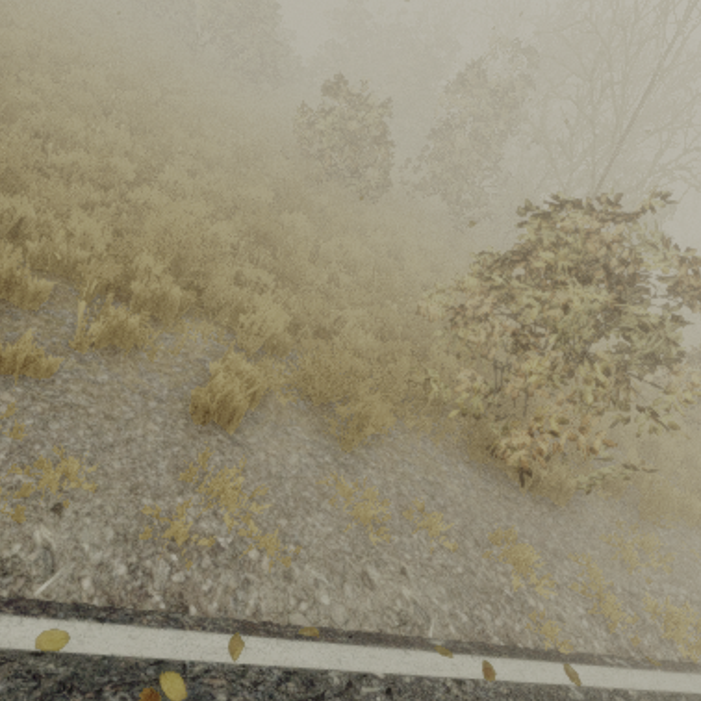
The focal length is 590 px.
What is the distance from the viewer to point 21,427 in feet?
13.1

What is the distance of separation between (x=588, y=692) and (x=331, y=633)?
1.99 metres

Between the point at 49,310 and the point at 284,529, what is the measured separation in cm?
279

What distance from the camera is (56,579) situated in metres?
3.43

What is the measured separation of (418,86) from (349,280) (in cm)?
1880

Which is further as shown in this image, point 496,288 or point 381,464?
point 496,288

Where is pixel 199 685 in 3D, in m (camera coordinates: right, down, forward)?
(-0.73, 1.61, 3.23)

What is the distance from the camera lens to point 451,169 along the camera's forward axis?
1543 centimetres

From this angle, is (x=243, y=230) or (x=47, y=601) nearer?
(x=47, y=601)

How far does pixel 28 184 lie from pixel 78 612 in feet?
16.5

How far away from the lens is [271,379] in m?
5.89

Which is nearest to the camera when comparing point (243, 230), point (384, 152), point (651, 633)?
point (651, 633)

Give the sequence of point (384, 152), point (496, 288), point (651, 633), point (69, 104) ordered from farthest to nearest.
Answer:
1. point (384, 152)
2. point (69, 104)
3. point (496, 288)
4. point (651, 633)

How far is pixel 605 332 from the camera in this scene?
20.8 feet

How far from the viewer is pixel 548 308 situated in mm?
5704

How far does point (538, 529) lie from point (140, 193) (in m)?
6.14

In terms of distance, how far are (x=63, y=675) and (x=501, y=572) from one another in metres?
3.57

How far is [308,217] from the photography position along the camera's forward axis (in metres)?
10.6

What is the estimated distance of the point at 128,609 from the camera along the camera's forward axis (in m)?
3.48

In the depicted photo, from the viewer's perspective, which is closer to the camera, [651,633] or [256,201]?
[651,633]

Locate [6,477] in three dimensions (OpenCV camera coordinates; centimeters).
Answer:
(-206, 73, 381)

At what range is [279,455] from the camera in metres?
5.20

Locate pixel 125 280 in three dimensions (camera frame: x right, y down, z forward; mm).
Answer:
(-2315, -759, 6175)
